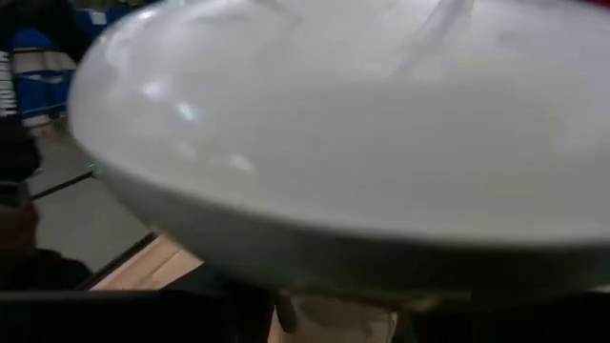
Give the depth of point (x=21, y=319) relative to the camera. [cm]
~4 cm
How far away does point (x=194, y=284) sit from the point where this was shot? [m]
~0.06 m
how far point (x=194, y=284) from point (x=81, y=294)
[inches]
~1 in
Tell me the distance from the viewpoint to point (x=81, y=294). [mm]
~34 mm
